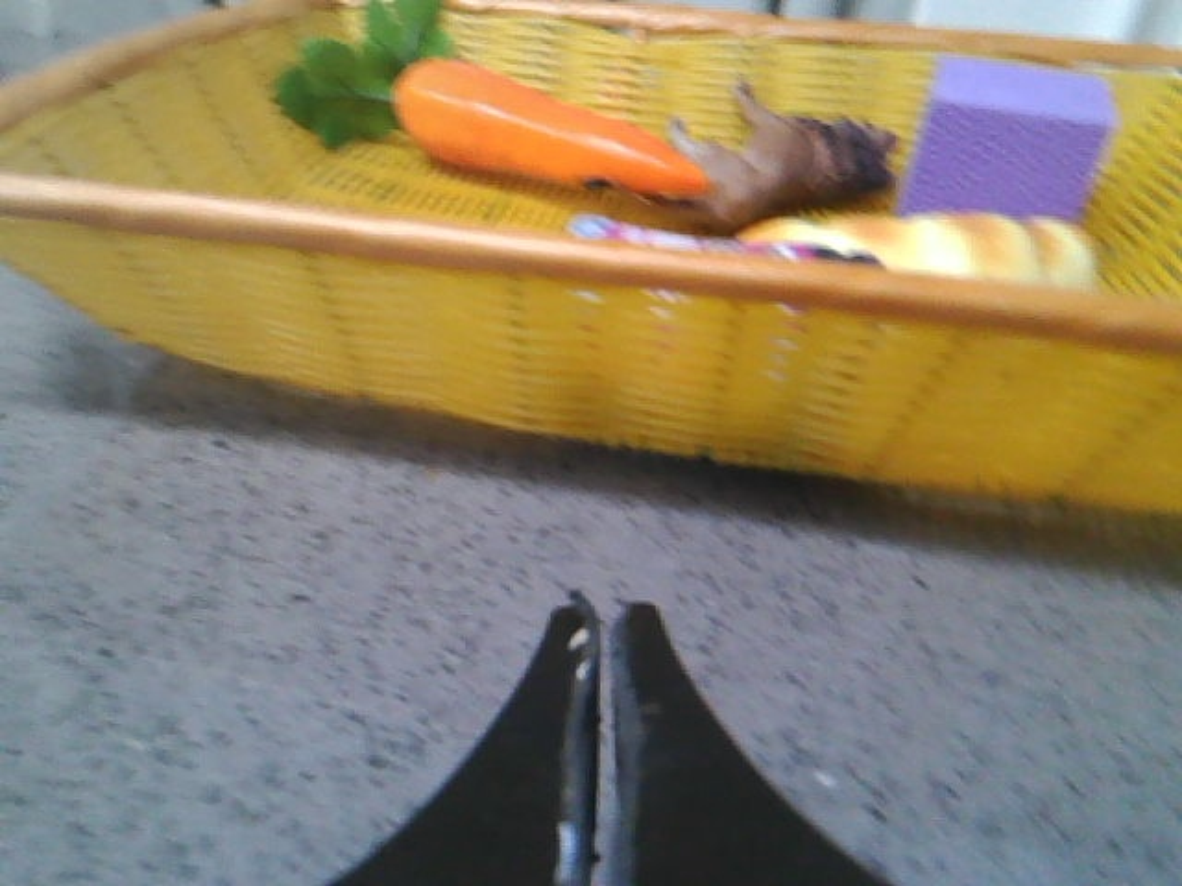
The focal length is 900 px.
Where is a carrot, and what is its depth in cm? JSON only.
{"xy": [534, 128], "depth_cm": 35.9}
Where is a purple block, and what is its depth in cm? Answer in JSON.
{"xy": [1005, 139], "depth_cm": 32.3}
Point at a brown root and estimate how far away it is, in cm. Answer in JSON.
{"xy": [795, 168], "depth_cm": 36.8}
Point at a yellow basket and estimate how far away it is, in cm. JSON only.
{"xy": [553, 342], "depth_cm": 19.8}
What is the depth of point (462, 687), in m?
0.175
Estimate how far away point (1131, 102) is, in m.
0.366
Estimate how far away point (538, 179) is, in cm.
37.3
